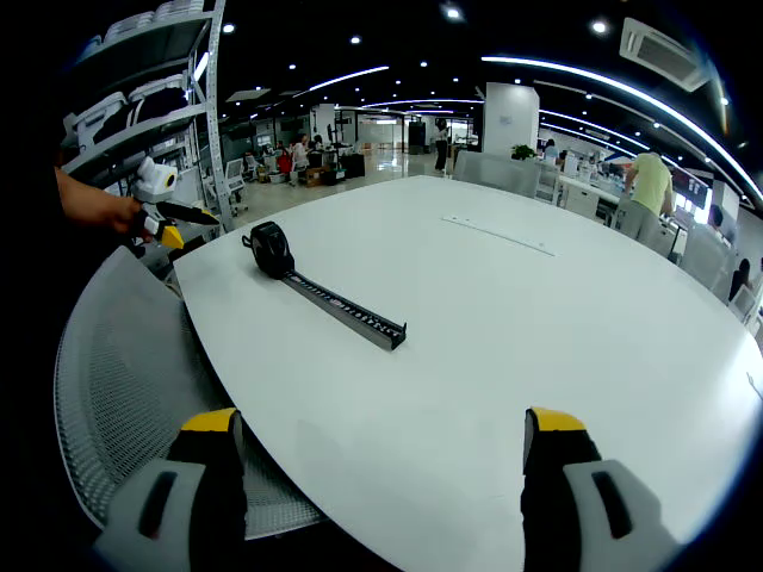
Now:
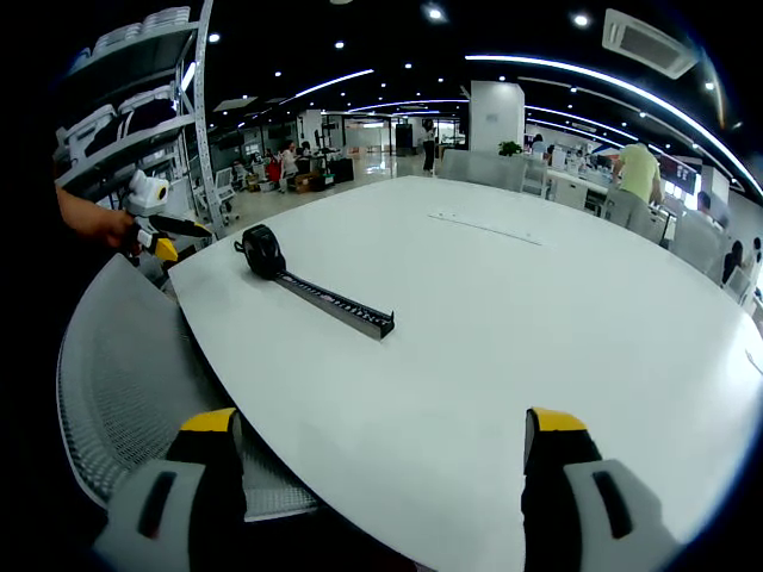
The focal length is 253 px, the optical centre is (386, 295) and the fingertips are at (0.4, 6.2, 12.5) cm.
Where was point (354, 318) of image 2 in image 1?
[364, 327]
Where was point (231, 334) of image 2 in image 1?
[235, 331]
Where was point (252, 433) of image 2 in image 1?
[252, 438]
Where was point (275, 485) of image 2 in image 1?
[275, 501]
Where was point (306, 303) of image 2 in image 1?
[315, 306]
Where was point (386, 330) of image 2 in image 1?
[397, 341]
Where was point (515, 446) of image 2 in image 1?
[514, 447]
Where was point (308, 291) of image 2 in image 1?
[317, 294]
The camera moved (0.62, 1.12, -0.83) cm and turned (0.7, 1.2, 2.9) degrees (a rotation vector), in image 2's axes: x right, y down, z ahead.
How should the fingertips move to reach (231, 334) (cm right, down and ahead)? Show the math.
In image 1: (235, 331)
Lens distortion: too large to triangulate
Depth ≈ 29.1 cm
Right of the camera ≈ -20.7 cm
Down from the camera ≈ 5.3 cm
Offset = (right, down, depth) − fingertips = (-20.7, 5.3, 29.1) − (0.4, 6.2, 12.5) = (-21.1, -0.9, 16.6) cm
Between the fingers? no
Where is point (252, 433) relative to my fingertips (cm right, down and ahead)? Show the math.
In image 1: (252, 438)
Lens distortion: too large to triangulate
Depth ≈ 19.1 cm
Right of the camera ≈ -12.9 cm
Down from the camera ≈ 13.3 cm
Offset = (right, down, depth) − fingertips = (-12.9, 13.3, 19.1) − (0.4, 6.2, 12.5) = (-13.3, 7.1, 6.6) cm
Between the fingers? no
